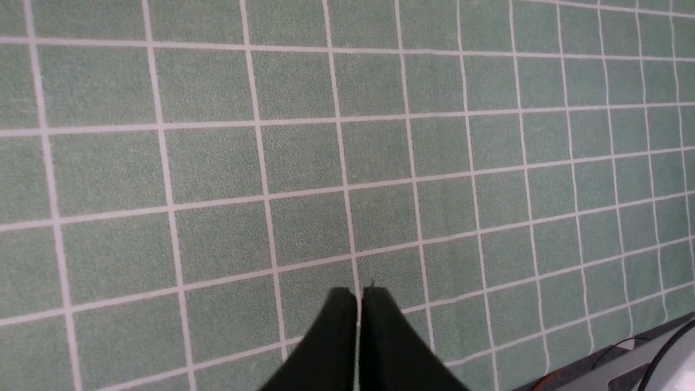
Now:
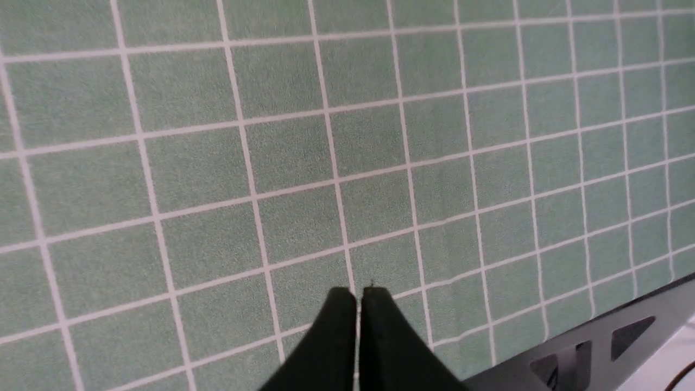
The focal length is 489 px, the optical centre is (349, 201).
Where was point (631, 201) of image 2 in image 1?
[623, 235]
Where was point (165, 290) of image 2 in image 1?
[173, 283]
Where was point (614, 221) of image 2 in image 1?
[608, 253]
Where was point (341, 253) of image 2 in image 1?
[348, 261]
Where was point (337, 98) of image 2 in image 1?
[349, 110]
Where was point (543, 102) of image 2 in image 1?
[539, 132]
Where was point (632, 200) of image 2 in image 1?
[624, 234]
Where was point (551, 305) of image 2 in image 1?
[551, 335]
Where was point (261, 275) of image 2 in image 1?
[270, 276]
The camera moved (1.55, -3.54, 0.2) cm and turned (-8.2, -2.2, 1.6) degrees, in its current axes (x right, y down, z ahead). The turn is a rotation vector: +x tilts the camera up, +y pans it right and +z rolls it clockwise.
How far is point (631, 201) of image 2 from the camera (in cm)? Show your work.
Match in image 1: (623, 235)
Lens distortion: small
Corrected for the turn = (623, 235) rotated by (8.2, 2.2, -1.6) degrees = (649, 157)
Disparity in y = 157 - 201 = -44 px
Pixels from centre = 157 - 201 = -44 px
Depth = (focal length · move down - pixels from centre · move ahead) / disparity = (489 · (-3.54) - (-44) · 0.2) / (-44) = (-1731.06 - (-8.8)) / (-44) = -1722.26 / (-44) = 39.1 cm
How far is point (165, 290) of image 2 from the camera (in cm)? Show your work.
Match in image 1: (173, 283)
Lens distortion: small
Corrected for the turn = (173, 283) rotated by (8.2, 2.2, -1.6) degrees = (198, 216)
Disparity in y = 216 - 290 = -74 px
Pixels from centre = 216 - 201 = 15 px
Depth = (focal length · move down - pixels from centre · move ahead) / disparity = (489 · (-3.54) - 15 · 0.2) / (-74) = (-1731.06 - 3) / (-74) = -1734.06 / (-74) = 23.4 cm
